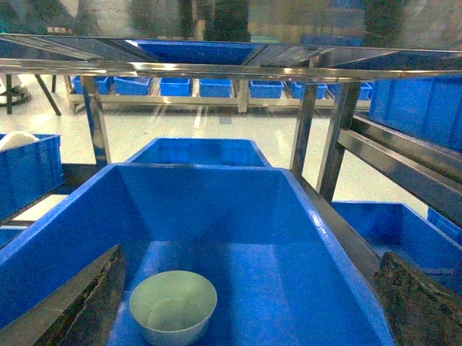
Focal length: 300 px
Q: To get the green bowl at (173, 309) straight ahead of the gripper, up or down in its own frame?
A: Shift down.
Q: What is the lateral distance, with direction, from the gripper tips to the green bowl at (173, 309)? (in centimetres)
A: Close to 8.8cm left.
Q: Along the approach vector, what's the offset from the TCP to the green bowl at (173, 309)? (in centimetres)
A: Around 23.1cm forward.
